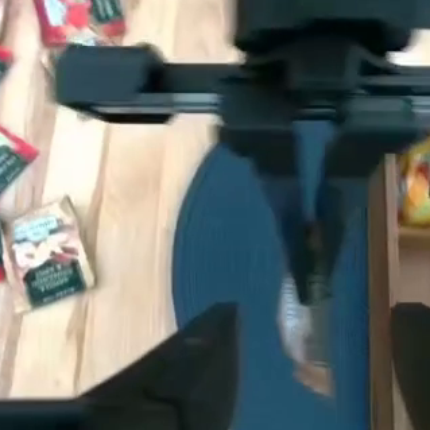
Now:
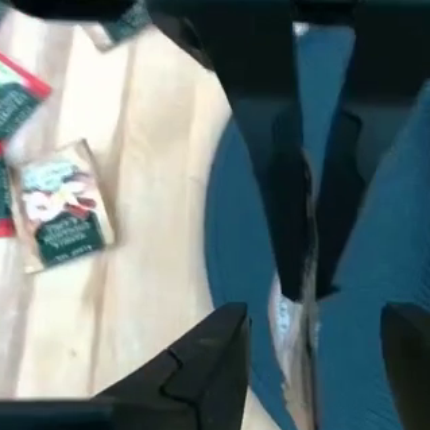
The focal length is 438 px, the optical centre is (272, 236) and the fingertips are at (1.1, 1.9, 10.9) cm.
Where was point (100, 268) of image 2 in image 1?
[81, 308]
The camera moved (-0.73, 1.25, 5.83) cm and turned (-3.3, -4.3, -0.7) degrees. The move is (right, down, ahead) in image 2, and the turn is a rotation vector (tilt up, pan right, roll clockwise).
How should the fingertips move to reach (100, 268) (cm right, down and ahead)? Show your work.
Same point in image 1: (81, 308)
Lens distortion: small
Without the rotation = (81, 308) rotated by (3.3, 4.3, 0.7) degrees = (120, 279)
Disparity in x = 120 - 100 = 20 px
Pixels from centre = 120 - 272 = -152 px
Depth = (focal length × move right - pixels from centre × move ahead) / disparity = (438 × (-0.73) - (-152) × 5.83) / 20 = (-319.74 - (-886.16)) / 20 = 566.42 / 20 = 28.3 cm
Right of the camera = (x - centre x) × depth / focal length = (100 - 272) × 28.3 / 438 = -11.1 cm
Down from the camera = (y - centre y) × depth / focal length = (268 - 236) × 28.3 / 438 = 2.1 cm
From the fingertips = (right, down, depth) - fingertips = (-11.1, 2.1, 28.3) - (1.1, 1.9, 10.9) = (-12.2, 0.2, 17.4) cm
Would the fingertips close on that exact spot? no
